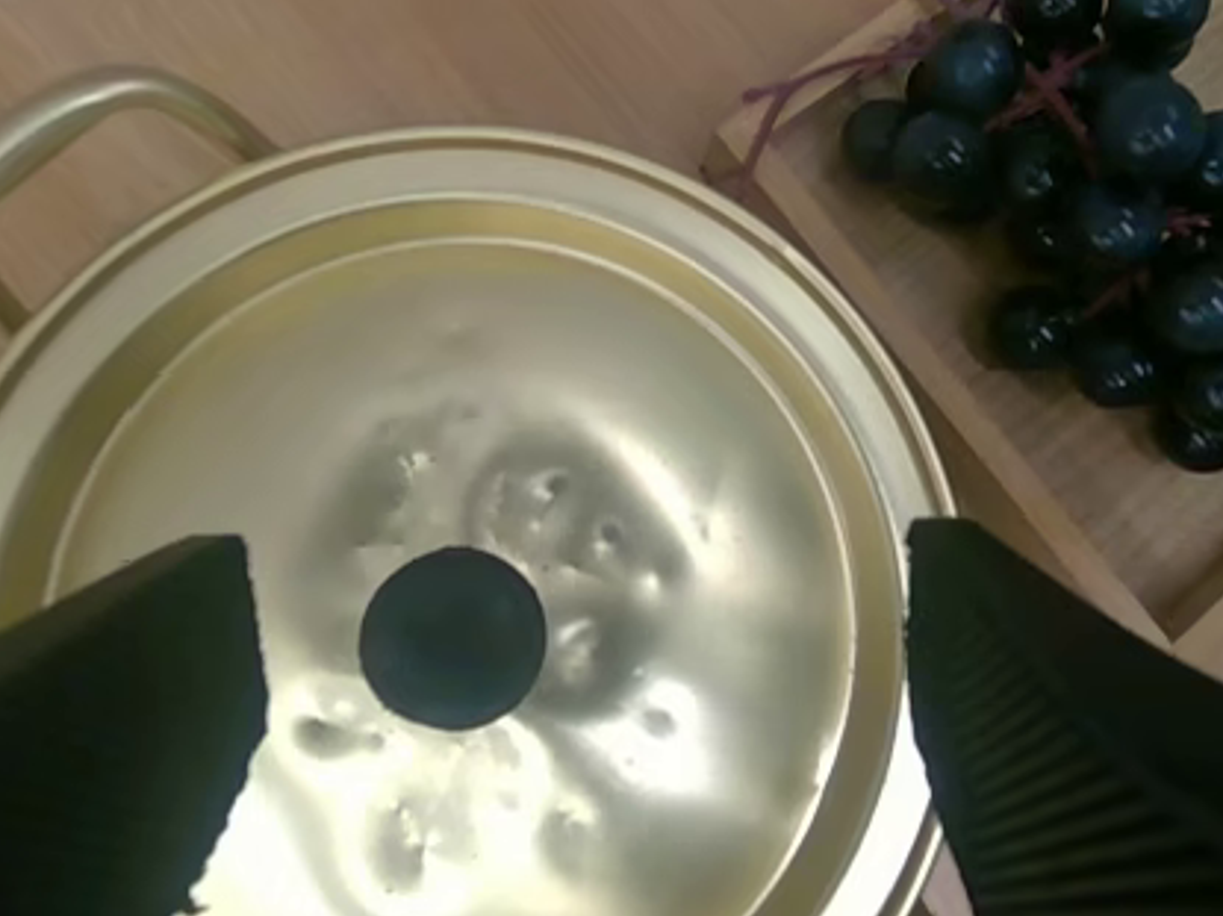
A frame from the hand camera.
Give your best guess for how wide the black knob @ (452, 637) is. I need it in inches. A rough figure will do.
Somewhere near 1 inch.
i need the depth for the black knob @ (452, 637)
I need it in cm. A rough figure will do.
That's 16 centimeters.
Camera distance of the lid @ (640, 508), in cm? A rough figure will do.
About 19 centimeters from the camera.
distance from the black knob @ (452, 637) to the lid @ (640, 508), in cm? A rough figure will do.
They're about 4 centimeters apart.
